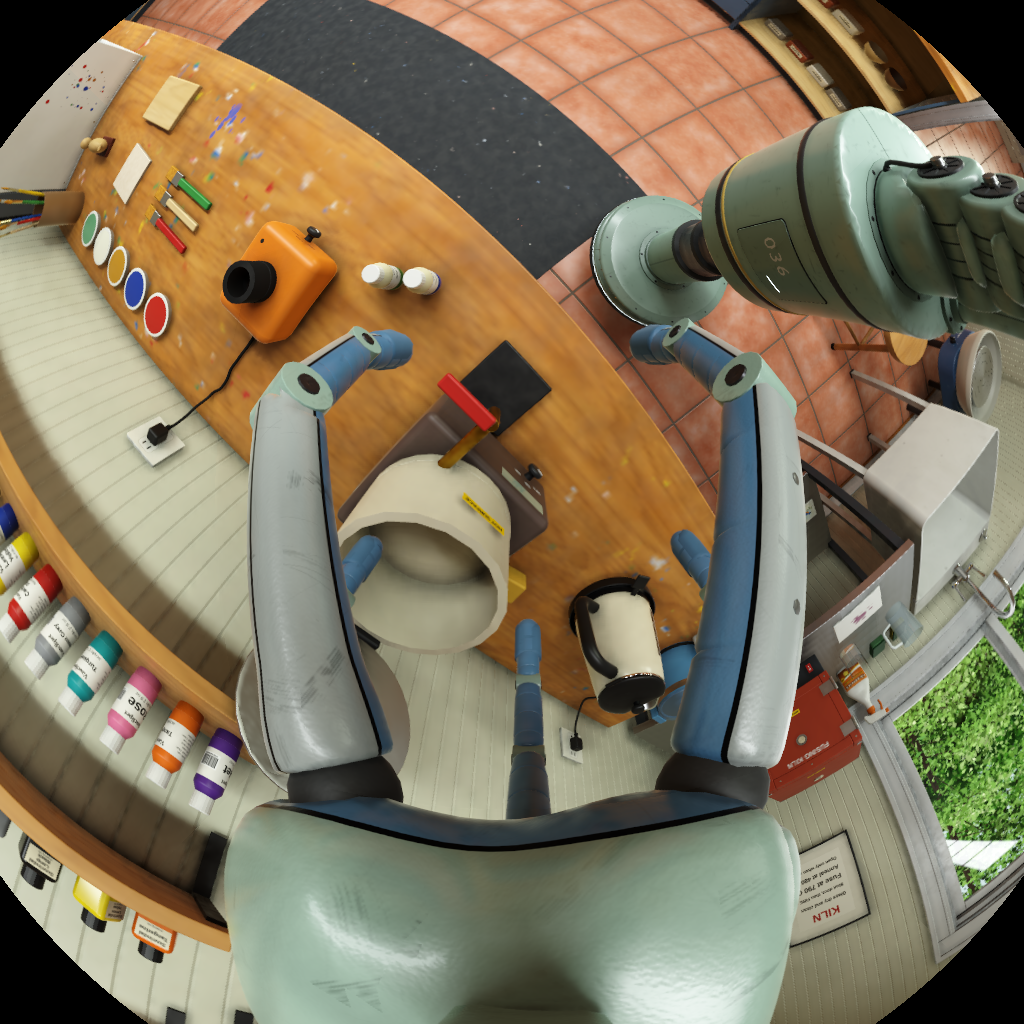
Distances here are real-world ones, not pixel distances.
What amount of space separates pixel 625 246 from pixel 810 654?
1.370 m

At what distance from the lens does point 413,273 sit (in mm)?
369

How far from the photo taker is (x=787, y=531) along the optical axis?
0.042 metres

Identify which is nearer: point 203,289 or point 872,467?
point 203,289

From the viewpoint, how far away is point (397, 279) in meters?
0.419

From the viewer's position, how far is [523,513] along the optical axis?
0.488 metres

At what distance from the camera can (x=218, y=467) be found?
53.4 cm

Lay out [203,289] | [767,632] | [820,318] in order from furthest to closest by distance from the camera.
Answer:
[820,318], [203,289], [767,632]

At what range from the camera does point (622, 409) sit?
544 mm

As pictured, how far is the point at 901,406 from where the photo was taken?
1250 mm

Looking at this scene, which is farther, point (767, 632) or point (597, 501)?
point (597, 501)

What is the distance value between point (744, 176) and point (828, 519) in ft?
6.104

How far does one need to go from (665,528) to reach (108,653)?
81.6cm

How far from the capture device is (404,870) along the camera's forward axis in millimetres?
21

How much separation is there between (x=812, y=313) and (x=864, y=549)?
1.559 meters

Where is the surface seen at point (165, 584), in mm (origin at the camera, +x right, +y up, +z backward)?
(-471, -98, -355)

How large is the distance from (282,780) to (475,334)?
57.7 cm

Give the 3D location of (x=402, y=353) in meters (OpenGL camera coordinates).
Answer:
(-0.041, 0.059, -0.129)

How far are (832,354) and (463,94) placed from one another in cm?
187.6

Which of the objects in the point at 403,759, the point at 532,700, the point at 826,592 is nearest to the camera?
the point at 532,700

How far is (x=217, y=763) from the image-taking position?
23.0 centimetres

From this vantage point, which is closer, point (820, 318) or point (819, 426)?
point (820, 318)

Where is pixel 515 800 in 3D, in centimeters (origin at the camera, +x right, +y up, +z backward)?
(0.1, -9.5, -10.0)
